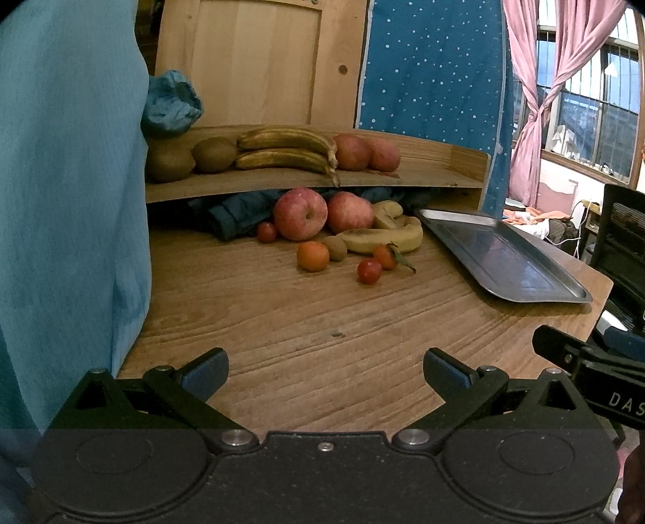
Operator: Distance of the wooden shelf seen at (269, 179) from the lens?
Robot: 14.8 inches
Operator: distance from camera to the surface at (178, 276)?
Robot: 10.7 inches
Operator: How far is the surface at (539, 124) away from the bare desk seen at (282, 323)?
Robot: 115.7 inches
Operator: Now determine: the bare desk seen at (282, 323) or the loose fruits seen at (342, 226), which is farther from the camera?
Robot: the loose fruits
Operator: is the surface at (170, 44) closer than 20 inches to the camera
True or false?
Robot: true
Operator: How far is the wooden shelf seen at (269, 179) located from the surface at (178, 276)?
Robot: 7.0 inches
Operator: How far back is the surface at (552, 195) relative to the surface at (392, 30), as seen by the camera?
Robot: 61.5 inches
